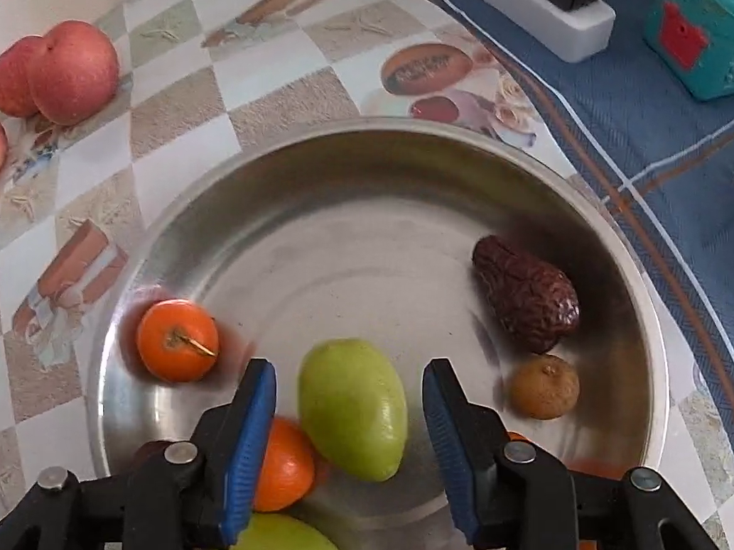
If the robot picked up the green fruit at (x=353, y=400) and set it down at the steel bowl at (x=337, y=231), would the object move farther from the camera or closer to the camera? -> Farther
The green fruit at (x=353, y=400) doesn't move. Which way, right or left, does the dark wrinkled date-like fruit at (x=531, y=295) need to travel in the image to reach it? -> Left
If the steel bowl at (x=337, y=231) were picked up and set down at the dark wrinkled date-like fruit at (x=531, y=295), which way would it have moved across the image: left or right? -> Right
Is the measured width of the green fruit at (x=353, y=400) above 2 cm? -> Yep
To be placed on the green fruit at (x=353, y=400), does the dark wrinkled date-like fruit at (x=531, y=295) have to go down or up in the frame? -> Down
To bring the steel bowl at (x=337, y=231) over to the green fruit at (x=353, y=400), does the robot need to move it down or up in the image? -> Down
